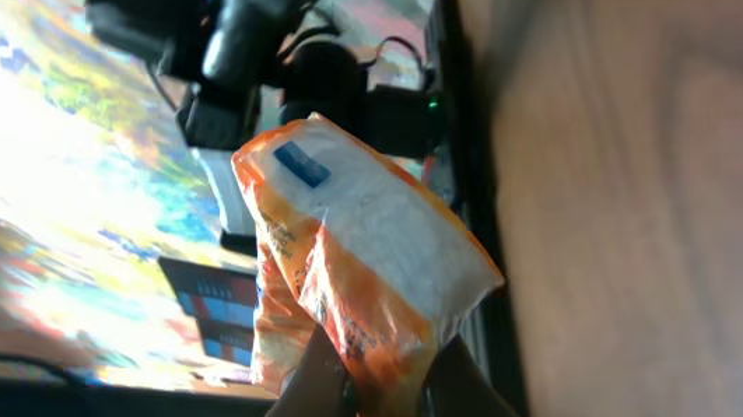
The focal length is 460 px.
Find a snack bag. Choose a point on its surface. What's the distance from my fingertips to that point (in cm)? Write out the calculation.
Where the fingertips would meet: at (371, 334), depth ≈ 9.5 cm
Snack bag: at (386, 267), depth ≈ 7.4 cm
Forward = object depth - fingertip depth = 7.4 - 9.5 = -2.1 cm
Right of the fingertips ≈ 0.3 cm
Down from the fingertips ≈ -1.8 cm
Distance = √(forward² + right² + down²) = √((-2.1)² + 0.3² + (-1.8)²) = 2.8 cm
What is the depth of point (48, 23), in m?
1.10
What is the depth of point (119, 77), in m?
1.20
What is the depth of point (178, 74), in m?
0.33
